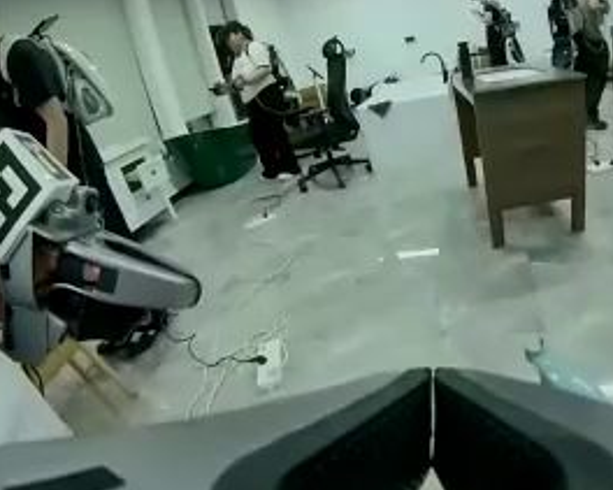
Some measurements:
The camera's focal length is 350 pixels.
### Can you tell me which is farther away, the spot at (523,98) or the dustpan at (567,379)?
spot at (523,98)

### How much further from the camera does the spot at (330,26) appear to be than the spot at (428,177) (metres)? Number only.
2.41

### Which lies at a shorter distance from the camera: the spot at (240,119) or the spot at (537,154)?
spot at (537,154)

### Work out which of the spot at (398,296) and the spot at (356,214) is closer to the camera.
spot at (398,296)

